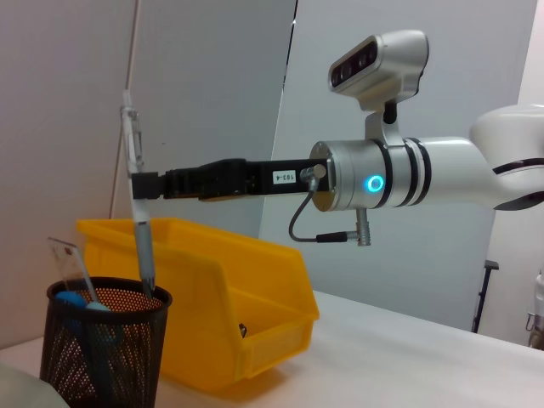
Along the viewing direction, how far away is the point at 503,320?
It's 245.0 centimetres away.

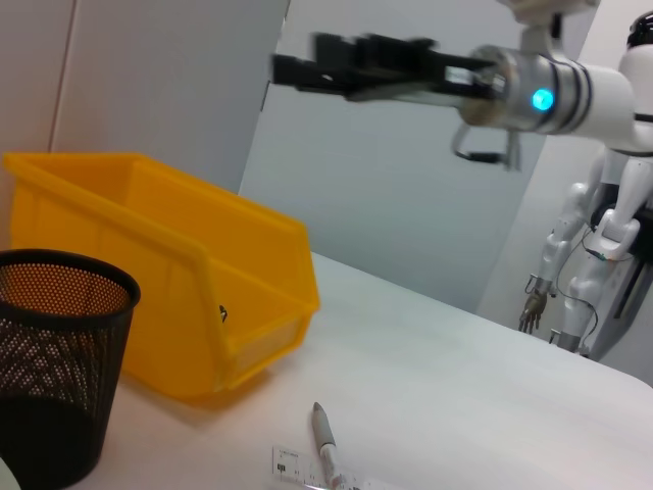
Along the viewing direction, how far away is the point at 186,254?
It's 39.6 centimetres away.

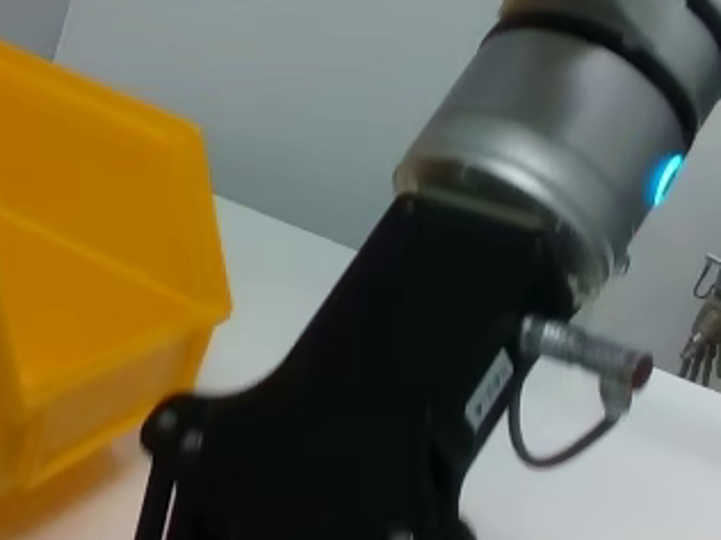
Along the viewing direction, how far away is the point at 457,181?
It's 32.3 centimetres away.

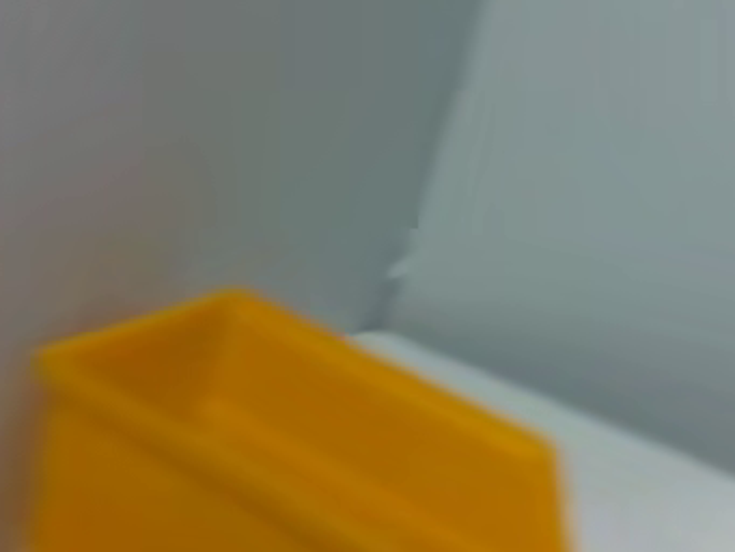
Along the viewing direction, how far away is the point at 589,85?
It's 91.6 centimetres away.

